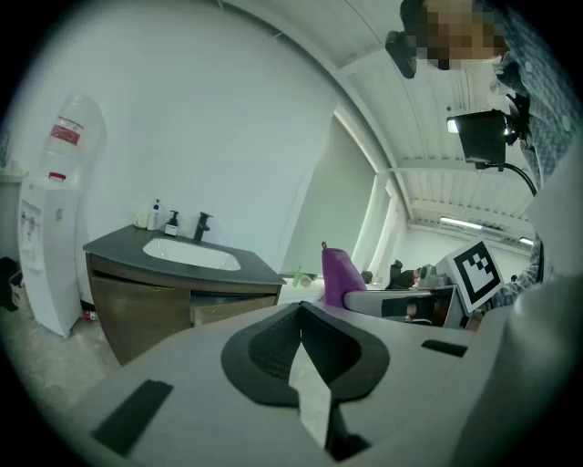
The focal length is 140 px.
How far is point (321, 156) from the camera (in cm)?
148.2
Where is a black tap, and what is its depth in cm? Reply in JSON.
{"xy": [201, 227], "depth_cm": 69.3}
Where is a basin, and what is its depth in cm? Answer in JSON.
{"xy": [170, 250], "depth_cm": 59.3}
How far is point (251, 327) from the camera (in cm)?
6.9
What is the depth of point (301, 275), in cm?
155.5
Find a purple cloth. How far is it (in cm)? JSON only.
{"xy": [342, 277], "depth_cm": 17.1}
